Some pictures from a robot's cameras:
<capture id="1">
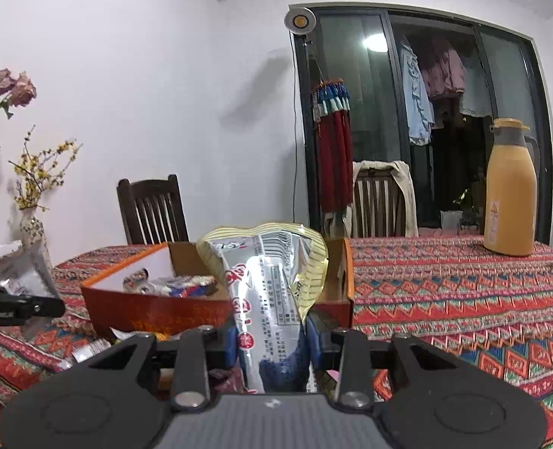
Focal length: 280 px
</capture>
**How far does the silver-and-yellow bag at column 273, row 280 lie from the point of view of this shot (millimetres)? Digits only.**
130

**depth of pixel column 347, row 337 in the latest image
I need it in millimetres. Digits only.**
87

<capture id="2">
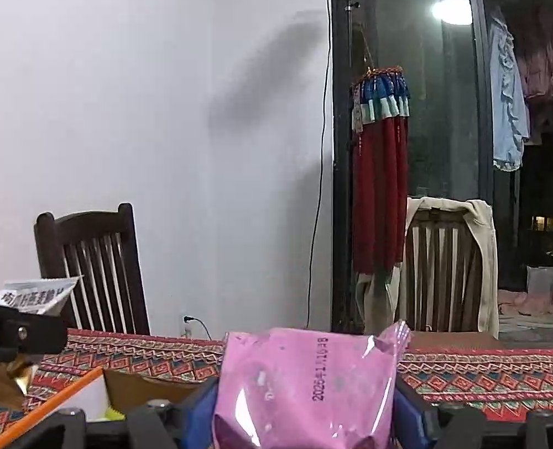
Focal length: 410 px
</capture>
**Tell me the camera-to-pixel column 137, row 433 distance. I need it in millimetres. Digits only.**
75

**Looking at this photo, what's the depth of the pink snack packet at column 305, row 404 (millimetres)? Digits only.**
115

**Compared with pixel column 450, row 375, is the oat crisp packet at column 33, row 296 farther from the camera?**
no

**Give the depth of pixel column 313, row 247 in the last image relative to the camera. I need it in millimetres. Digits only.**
1936

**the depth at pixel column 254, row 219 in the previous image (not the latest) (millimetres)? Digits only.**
2073

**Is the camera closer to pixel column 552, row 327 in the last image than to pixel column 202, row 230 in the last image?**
no

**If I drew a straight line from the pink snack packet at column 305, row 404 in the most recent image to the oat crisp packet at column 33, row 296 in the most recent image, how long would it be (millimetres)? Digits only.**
151

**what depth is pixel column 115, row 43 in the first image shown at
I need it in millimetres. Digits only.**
833

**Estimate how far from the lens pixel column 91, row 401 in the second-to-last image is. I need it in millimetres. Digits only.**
43

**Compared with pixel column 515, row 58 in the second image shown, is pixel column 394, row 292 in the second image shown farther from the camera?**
no

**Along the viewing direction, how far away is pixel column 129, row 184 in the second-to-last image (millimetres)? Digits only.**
964

